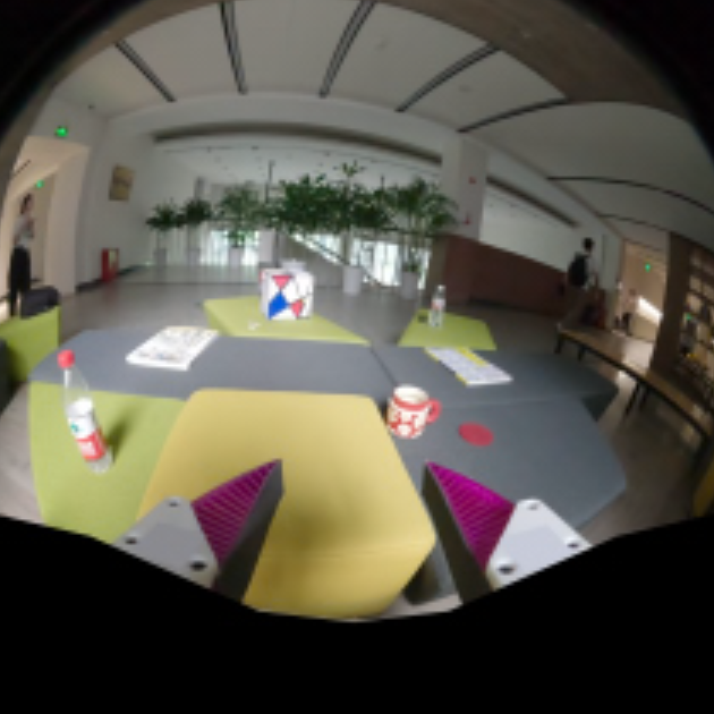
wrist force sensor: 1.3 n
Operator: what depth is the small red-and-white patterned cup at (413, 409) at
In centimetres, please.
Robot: The small red-and-white patterned cup at (413, 409) lies at roughly 61.3cm from the camera.
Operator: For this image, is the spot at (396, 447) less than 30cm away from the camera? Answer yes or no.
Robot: No
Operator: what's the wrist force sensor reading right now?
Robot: it reads 1.3 n
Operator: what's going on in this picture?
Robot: a gripper is reaching toward a set of colourful padded seats with a mug, bottles and some printed papers or books on them, in a big indoor space with potted plants and a few people in the background.
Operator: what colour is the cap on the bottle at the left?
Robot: the cap is red.
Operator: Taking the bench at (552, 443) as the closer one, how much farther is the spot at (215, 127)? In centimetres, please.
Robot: With the bench at (552, 443) set to zero depth, the spot at (215, 127) sits at 342.4cm.
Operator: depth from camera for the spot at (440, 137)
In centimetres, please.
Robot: The spot at (440, 137) lies at roughly 408.9cm from the camera.
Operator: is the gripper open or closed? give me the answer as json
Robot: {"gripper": "open"}
